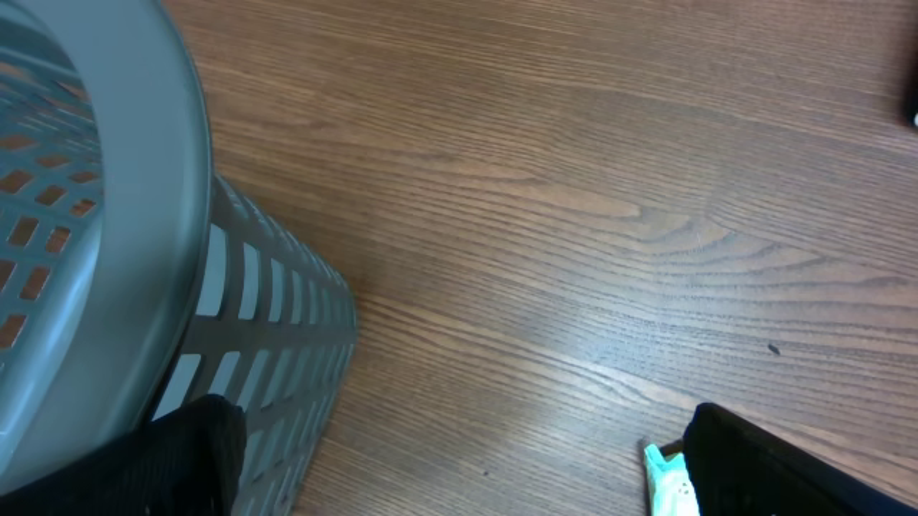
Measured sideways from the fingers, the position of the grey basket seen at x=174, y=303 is 48 mm left.
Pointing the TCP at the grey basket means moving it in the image up.
